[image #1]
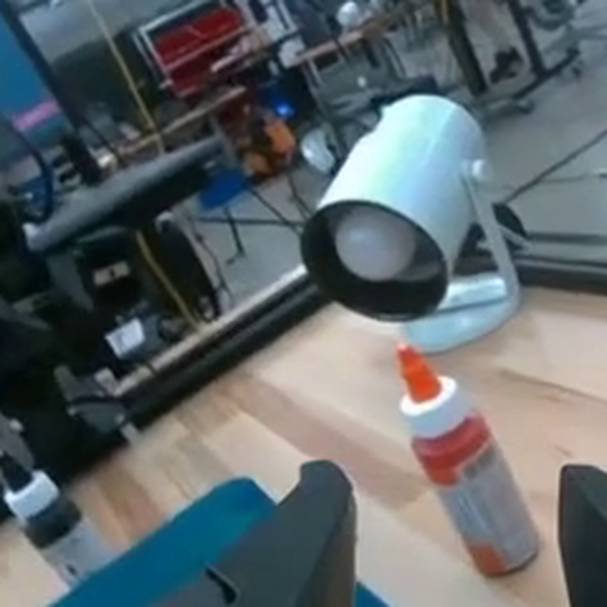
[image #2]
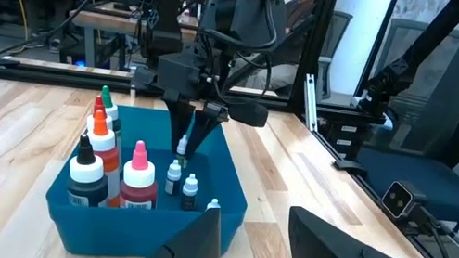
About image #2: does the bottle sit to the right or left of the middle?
Left.

